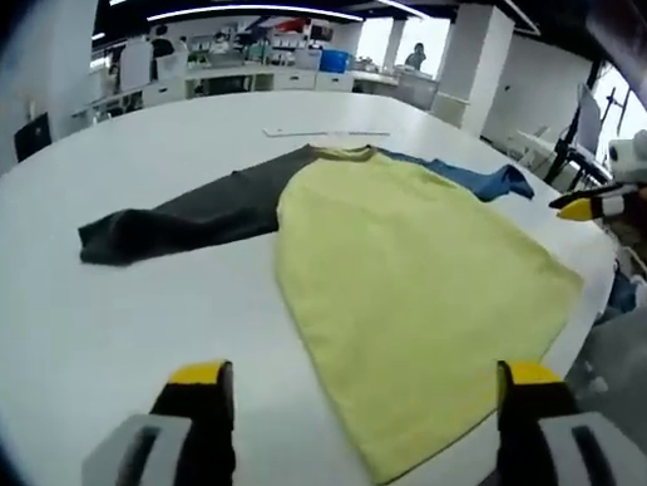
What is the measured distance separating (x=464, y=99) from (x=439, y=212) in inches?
166.40

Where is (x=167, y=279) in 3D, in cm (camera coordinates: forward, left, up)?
(20.6, 14.1, -3.0)

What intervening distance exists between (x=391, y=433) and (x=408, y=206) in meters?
0.269

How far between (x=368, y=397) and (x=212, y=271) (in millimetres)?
162

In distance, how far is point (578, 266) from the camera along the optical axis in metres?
0.276

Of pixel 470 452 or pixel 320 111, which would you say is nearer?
pixel 470 452

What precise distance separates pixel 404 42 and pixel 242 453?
6.719 meters

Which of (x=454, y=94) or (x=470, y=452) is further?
(x=454, y=94)

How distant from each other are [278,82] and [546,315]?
250.7 centimetres

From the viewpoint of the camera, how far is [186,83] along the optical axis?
1723mm

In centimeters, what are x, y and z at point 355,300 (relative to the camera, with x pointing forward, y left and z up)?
(20.6, -2.5, -4.6)

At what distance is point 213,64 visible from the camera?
349.4 cm

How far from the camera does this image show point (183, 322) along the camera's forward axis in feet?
0.581

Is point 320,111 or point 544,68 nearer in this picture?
point 320,111

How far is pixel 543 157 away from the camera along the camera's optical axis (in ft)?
5.704

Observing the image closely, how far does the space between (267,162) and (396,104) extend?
0.860 metres

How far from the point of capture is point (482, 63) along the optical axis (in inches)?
113.44

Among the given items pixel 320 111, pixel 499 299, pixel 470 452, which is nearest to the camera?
pixel 470 452

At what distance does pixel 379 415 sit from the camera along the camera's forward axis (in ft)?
0.445

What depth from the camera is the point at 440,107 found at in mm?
3149

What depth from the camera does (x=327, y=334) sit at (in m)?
0.181

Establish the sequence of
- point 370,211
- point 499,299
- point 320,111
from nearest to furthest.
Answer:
point 499,299
point 370,211
point 320,111

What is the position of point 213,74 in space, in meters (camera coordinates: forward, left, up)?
(1.901, 1.050, 1.507)
